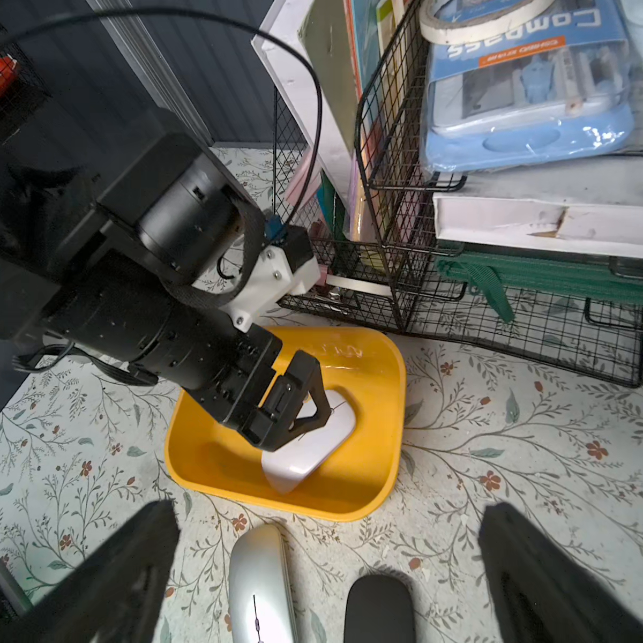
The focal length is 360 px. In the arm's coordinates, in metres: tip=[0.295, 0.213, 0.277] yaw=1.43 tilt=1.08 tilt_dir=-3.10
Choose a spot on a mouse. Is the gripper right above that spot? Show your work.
Mouse: pixel (262, 621)
Going straight down, the gripper lands at: (434, 557)
Gap right in the picture: about -0.149 m
Gap up in the picture: about -0.043 m
Picture right, in the arm's axes = (cos(yaw), sin(yaw)) = (cos(1.43), sin(1.43)) = (0.140, 0.990)
Picture up, in the arm's axes = (-sin(yaw), cos(yaw)) = (-0.990, 0.140)
Move = gap right * picture right + gap up * picture up = -0.149 * (0.140, 0.990) + (-0.043) * (-0.990, 0.140) = (0.022, -0.154) m
Goal = tip + move = (0.295, 0.213) + (0.022, -0.154) = (0.317, 0.059) m
Length of the move = sqrt(0.022^2 + (-0.154)^2) = 0.156 m
Lined up (within 0.02 m)? 0.156 >= 0.02, so no
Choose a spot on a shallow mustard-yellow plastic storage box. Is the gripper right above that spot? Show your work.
Shallow mustard-yellow plastic storage box: pixel (212, 461)
Going straight down, the gripper lands at: (434, 557)
Gap right in the picture: about -0.215 m
Gap up in the picture: about 0.082 m
Picture right, in the arm's axes = (cos(yaw), sin(yaw)) = (cos(1.43), sin(1.43)) = (0.140, 0.990)
Picture up, in the arm's axes = (-sin(yaw), cos(yaw)) = (-0.990, 0.140)
Move = gap right * picture right + gap up * picture up = -0.215 * (0.140, 0.990) + 0.082 * (-0.990, 0.140) = (-0.111, -0.201) m
Goal = tip + move = (0.295, 0.213) + (-0.111, -0.201) = (0.184, 0.012) m
Length of the move = sqrt((-0.111)^2 + (-0.201)^2) = 0.230 m
Lined up (within 0.02 m)? 0.230 >= 0.02, so no
